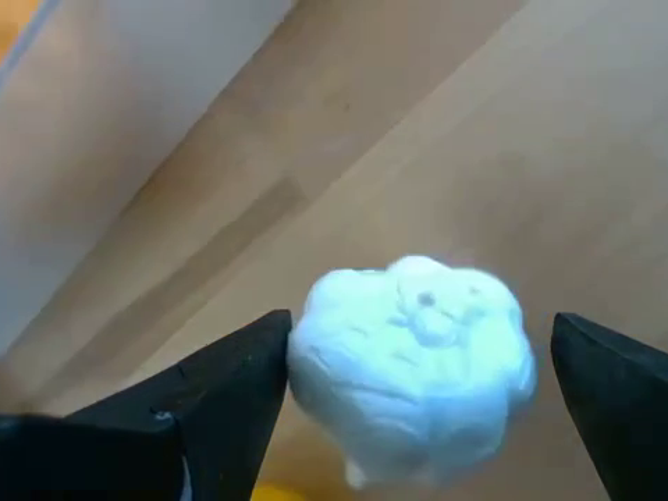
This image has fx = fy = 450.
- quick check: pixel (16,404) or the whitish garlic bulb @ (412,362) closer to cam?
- The whitish garlic bulb @ (412,362), by the look of it.
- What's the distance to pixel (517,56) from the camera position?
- Around 12.3 centimeters.
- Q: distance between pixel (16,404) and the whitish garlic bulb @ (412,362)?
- Somewhere around 17.2 centimeters.
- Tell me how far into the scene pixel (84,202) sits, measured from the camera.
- About 14.6 centimeters from the camera.
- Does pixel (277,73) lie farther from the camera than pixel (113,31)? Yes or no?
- Yes
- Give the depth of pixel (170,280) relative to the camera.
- 15.9 centimeters, roughly.
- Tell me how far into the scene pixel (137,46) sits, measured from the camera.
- It's 11.4 centimeters away.
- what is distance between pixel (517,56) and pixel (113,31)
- Approximately 10.3 centimeters.
